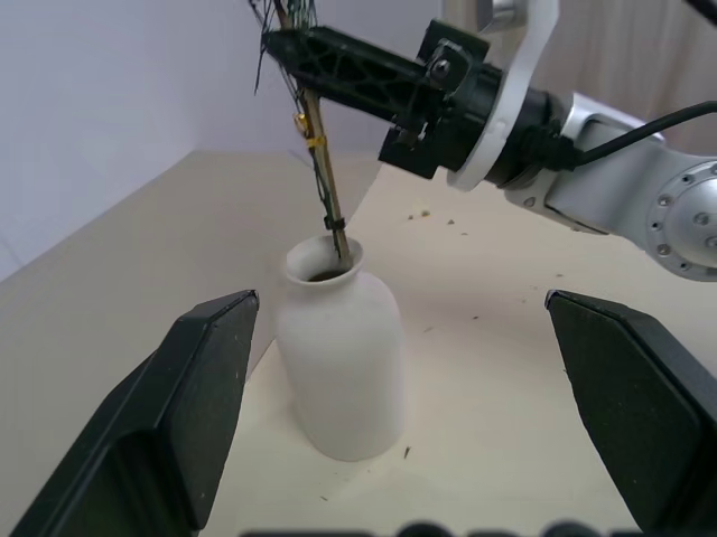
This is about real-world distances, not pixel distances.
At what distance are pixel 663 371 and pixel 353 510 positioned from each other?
0.252m

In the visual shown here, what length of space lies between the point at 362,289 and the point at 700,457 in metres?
0.196

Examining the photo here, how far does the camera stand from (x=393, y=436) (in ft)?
1.002

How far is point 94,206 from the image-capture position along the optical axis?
67.1cm

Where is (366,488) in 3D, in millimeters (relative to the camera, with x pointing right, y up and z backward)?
(5, -140, -285)

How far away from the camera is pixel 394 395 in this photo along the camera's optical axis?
291mm

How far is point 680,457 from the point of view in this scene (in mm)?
62

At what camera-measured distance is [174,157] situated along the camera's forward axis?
809 millimetres

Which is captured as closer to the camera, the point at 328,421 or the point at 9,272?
the point at 328,421

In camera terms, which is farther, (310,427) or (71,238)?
(71,238)

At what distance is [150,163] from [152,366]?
0.795 m

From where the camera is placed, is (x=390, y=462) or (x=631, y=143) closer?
(x=631, y=143)

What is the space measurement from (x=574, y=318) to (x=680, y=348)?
2.3 cm

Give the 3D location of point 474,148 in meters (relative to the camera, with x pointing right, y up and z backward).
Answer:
(0.053, 0.058, -0.204)

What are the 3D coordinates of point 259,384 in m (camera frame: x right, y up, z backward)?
(-0.082, -0.092, -0.365)

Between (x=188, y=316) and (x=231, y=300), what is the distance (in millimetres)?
13

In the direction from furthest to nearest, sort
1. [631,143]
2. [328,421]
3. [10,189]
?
[10,189] > [328,421] > [631,143]

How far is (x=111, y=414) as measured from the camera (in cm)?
6.1

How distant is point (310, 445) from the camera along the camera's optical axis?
12.37 inches

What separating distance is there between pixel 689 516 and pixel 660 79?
124.2 centimetres

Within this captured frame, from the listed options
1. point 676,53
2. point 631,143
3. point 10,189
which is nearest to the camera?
point 631,143

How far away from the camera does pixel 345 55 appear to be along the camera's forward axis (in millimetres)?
182

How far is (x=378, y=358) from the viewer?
0.860ft
